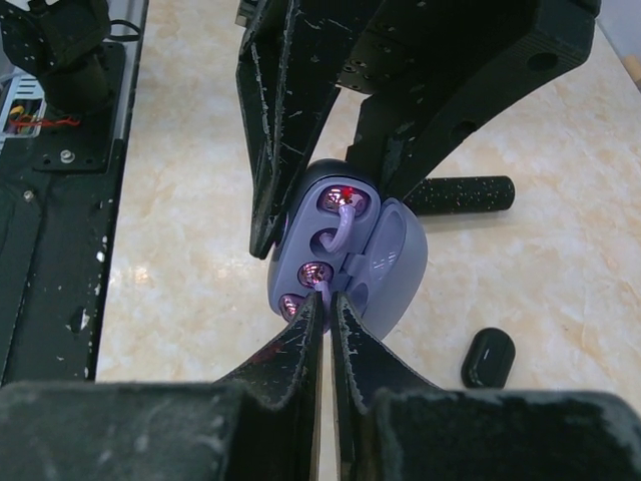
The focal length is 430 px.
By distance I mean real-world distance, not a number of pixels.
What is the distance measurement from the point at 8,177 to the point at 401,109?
444mm

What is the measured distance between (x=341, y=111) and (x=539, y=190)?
25.8 centimetres

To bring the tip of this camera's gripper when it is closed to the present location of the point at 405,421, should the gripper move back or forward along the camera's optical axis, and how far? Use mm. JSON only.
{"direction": "back", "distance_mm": 117}

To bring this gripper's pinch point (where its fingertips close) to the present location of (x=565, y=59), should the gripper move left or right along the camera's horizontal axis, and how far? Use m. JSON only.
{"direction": "right", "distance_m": 0.061}

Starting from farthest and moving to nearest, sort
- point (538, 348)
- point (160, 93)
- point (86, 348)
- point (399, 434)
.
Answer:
point (160, 93) → point (538, 348) → point (86, 348) → point (399, 434)

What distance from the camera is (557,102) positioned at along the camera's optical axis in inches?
23.12

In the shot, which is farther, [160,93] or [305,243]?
[160,93]

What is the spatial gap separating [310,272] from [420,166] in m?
0.053

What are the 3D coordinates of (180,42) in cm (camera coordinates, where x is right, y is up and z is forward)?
(-18.2, 25.8, 57.3)

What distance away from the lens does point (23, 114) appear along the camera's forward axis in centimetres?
48.5

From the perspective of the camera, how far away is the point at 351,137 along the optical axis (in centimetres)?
51.8

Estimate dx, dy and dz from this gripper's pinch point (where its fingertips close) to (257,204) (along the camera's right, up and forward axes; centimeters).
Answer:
(-2.6, 3.5, 1.7)

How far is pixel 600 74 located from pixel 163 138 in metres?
0.627

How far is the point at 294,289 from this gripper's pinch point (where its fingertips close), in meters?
0.014

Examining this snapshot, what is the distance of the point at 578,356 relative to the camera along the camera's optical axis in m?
0.409

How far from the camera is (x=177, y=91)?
1.738ft

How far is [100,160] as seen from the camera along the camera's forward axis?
0.459 metres

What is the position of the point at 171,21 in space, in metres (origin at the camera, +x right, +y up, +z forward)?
(-0.200, 0.295, 0.592)

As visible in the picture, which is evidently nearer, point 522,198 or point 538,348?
point 538,348

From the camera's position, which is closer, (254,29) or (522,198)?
(254,29)

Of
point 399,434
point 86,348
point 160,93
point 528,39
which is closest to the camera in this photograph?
point 399,434

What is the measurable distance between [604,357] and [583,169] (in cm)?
24.2

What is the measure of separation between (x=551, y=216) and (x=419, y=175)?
409mm

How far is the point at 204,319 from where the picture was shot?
1.300ft

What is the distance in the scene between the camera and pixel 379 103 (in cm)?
17.4

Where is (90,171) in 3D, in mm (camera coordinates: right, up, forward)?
(-237, 71, 455)

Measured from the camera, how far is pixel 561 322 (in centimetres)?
42.5
